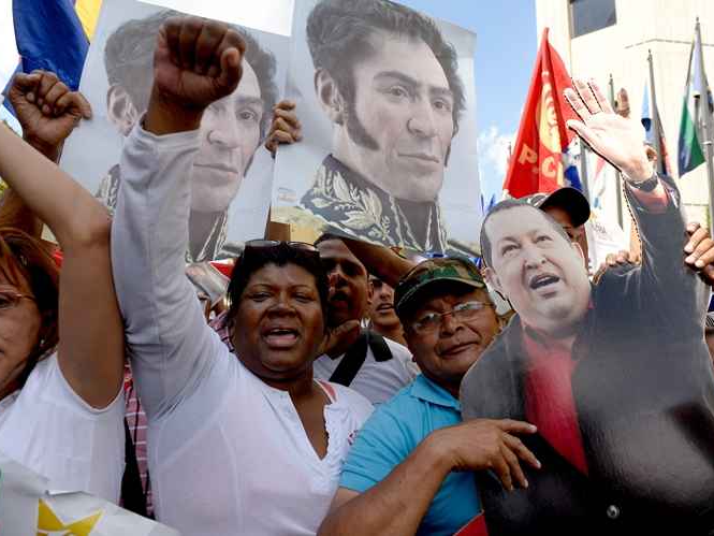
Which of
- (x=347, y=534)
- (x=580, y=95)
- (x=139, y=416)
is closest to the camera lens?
(x=347, y=534)

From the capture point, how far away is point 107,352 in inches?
62.7

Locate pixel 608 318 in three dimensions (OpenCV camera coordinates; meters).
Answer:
(0.58, 0.12, 1.79)

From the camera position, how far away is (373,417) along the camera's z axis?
199 centimetres

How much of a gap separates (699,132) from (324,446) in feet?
34.7

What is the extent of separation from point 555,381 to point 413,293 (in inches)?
19.0

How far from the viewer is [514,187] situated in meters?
3.77

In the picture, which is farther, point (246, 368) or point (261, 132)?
point (261, 132)

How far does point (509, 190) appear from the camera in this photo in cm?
378

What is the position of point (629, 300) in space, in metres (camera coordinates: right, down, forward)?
(0.62, 0.07, 1.79)

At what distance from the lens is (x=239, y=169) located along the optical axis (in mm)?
2529

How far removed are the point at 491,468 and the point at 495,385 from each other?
0.21 metres

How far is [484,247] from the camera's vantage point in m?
1.98

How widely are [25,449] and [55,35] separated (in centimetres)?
216

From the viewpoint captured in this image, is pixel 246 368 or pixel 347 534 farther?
pixel 246 368

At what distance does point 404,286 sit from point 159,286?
0.77m

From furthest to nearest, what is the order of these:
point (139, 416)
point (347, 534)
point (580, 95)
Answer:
point (139, 416), point (580, 95), point (347, 534)

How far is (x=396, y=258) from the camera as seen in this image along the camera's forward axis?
298cm

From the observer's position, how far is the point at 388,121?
2.51 meters

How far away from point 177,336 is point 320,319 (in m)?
0.57

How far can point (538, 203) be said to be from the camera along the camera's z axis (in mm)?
2005

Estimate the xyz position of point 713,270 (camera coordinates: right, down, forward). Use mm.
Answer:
(814, 5, 1781)

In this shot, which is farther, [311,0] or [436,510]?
[311,0]
